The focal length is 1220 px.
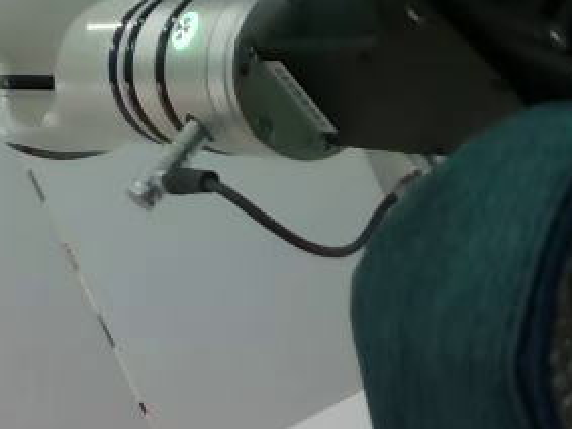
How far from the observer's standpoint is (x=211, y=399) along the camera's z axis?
4.254ft

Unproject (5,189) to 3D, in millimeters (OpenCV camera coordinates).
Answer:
(-301, -27, 1298)

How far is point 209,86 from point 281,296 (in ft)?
2.967

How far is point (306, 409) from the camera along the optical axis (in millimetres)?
1301

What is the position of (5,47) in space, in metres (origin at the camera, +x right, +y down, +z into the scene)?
(-0.113, -0.067, 0.486)

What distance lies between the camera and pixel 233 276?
50.66 inches

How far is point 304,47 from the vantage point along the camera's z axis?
1.207ft

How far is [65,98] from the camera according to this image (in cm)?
46.9

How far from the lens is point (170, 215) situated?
1.280 m

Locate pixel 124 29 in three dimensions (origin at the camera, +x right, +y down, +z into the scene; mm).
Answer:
(-57, -66, 428)

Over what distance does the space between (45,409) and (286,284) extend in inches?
11.31

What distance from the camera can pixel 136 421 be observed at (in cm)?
131.0

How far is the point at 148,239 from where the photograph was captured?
128.2 centimetres

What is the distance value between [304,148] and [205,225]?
2.905 ft

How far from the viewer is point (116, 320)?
1.287m
